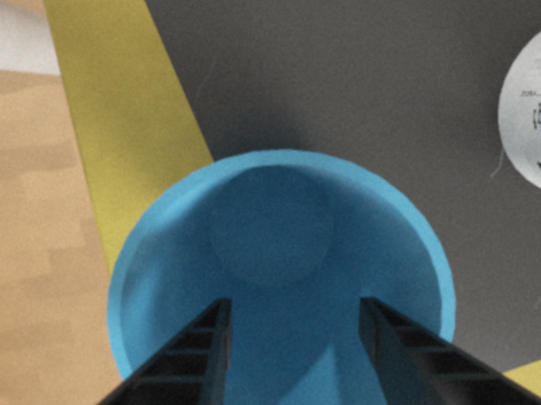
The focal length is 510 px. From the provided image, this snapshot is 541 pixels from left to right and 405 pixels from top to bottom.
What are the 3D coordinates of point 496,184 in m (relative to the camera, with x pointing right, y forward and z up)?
(0.089, 0.204, 0.007)

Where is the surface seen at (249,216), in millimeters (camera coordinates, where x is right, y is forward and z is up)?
(-8, 200, -5)

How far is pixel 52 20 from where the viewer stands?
0.188m

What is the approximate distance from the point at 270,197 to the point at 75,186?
3.183 ft

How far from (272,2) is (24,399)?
1.266 metres

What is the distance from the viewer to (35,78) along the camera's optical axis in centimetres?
102.9

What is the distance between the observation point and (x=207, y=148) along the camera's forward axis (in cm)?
19.8

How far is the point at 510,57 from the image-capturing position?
7.64 inches

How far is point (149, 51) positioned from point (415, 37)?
9.8 centimetres

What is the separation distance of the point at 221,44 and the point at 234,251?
0.260 ft

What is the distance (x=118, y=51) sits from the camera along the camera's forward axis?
0.190 metres

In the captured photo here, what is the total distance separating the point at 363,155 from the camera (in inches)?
7.88

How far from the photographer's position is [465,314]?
21.5 centimetres

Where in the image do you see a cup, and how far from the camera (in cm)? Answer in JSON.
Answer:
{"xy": [281, 296], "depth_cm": 19.8}

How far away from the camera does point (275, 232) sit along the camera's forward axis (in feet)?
0.661
